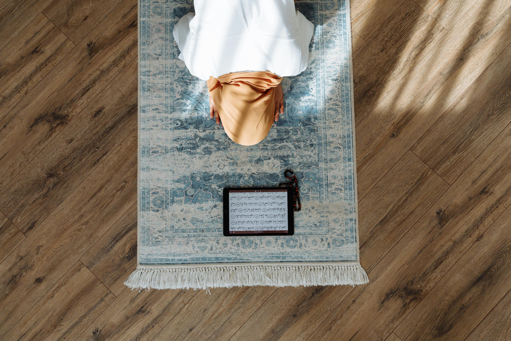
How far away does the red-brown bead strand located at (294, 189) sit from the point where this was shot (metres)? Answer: 1.239
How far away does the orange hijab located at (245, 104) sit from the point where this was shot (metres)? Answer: 1.038
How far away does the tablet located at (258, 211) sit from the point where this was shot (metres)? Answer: 1.227
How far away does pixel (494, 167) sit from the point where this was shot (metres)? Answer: 1.263
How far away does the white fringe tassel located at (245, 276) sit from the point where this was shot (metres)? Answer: 1.230
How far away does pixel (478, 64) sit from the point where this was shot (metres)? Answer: 1.276
